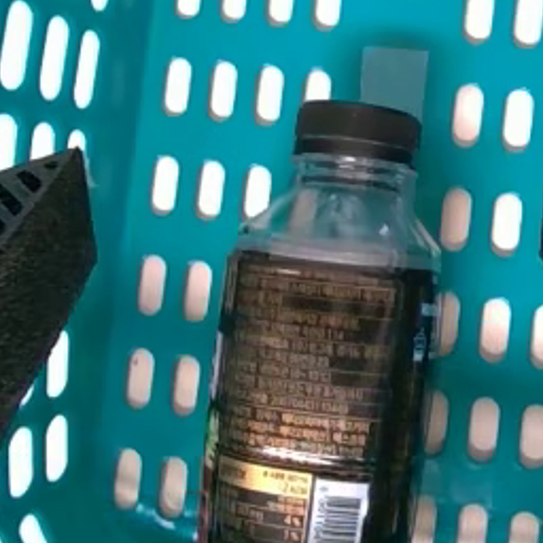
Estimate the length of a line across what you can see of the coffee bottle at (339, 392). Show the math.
Physical size ≈ 6.1 cm
Edges: (213, 376), (421, 403)
Size in the image = √((421 − 213)² + (403 − 376)²) = 210 px
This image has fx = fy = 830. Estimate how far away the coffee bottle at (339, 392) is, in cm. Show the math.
Depth = focal length × physical size / size in the image = 830 × 6.1 / 210 = 24.1 cm
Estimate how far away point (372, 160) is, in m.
0.25
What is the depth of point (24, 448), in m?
0.27
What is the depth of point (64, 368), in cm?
28.9
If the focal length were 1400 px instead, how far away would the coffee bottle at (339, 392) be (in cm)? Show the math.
Depth = focal length × physical size / size in the image = 1400 × 6.1 / 210 = 40.7 cm
